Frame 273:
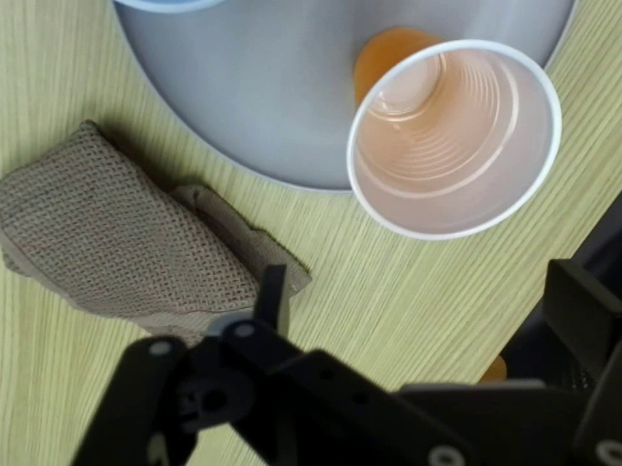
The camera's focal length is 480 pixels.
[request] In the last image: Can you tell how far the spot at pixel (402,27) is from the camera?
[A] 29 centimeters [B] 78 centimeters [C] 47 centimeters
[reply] A
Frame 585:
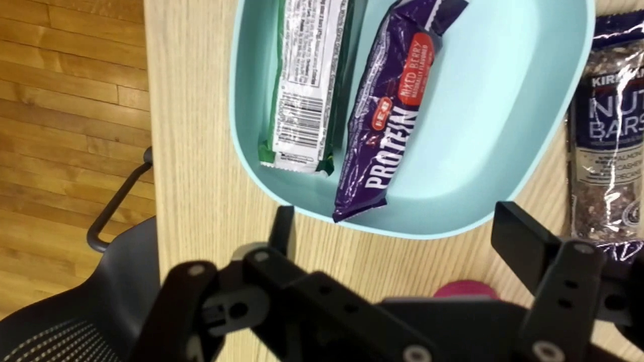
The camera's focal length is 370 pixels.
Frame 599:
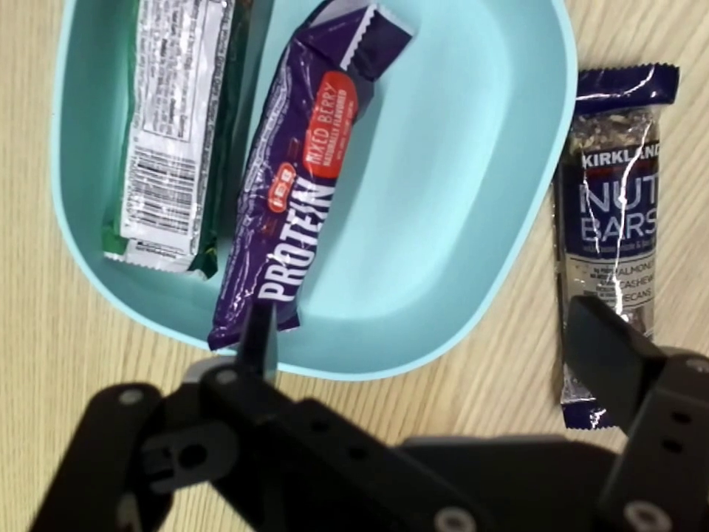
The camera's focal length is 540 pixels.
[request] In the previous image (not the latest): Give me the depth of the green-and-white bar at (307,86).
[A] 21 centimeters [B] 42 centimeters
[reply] A
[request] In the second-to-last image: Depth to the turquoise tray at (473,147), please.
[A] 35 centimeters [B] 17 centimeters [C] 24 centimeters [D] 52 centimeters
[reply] C
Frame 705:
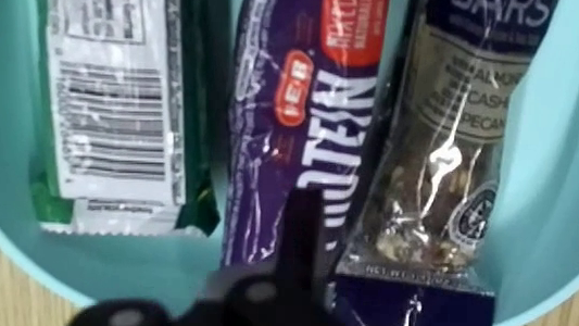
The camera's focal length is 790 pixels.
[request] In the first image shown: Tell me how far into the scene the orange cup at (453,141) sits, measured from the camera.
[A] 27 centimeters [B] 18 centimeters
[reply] A
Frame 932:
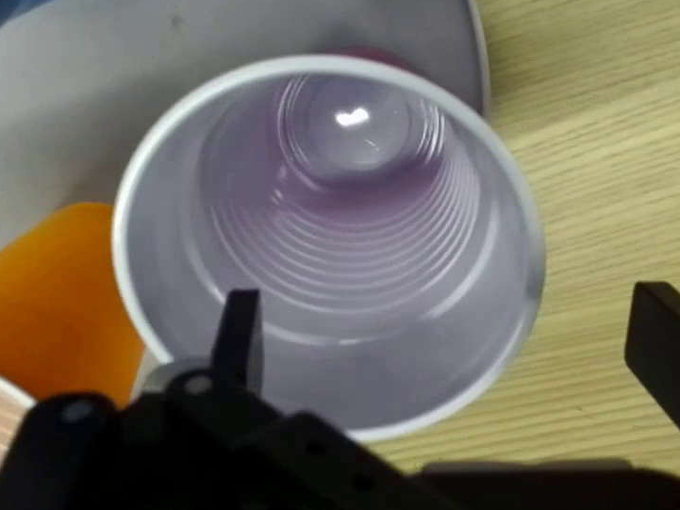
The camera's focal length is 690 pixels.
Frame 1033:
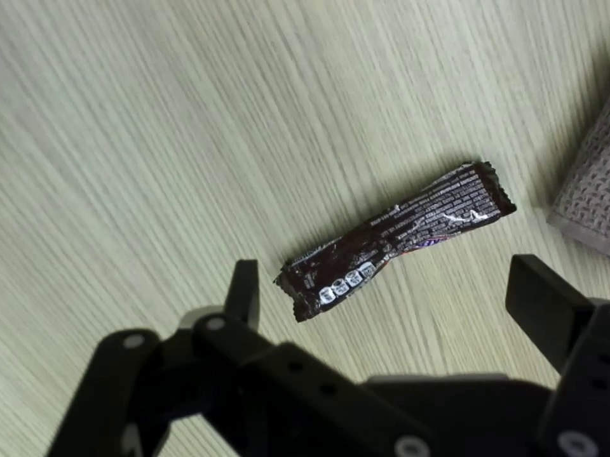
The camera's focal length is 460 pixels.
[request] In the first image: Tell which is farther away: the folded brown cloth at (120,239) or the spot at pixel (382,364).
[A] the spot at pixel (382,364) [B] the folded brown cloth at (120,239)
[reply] A
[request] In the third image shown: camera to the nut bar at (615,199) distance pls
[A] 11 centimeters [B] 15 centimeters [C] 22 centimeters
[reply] C
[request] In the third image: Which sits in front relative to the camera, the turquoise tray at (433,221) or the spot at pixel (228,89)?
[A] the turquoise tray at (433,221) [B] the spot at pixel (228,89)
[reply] B
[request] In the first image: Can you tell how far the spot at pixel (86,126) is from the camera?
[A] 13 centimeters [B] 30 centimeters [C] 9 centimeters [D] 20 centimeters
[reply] B
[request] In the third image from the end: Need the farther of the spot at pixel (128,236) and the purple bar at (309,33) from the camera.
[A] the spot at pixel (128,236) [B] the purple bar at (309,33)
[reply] A
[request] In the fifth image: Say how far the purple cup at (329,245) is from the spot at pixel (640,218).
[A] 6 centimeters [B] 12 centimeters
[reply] B
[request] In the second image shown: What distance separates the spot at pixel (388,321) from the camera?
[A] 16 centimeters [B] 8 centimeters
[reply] B
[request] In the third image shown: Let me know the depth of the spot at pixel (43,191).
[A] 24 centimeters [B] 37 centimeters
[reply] A
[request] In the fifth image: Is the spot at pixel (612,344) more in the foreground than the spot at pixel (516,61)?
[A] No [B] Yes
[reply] A
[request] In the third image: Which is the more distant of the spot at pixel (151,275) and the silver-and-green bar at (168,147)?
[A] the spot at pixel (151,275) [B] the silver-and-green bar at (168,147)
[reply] A
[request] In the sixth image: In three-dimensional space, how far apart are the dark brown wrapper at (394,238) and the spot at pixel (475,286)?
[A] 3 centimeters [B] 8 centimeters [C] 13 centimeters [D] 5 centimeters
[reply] B
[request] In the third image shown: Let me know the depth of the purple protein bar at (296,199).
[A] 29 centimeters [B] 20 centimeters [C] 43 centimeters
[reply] B
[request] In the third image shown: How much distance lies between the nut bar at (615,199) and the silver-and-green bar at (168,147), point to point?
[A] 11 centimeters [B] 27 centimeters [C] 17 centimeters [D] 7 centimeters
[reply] C
